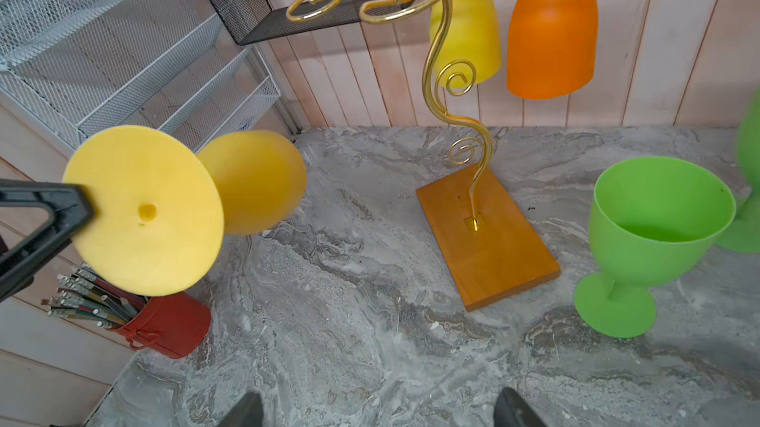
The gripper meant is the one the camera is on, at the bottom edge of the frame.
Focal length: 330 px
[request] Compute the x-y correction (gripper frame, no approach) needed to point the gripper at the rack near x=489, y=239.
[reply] 6.0 inches right, 5.1 inches down
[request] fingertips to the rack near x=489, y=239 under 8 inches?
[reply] No
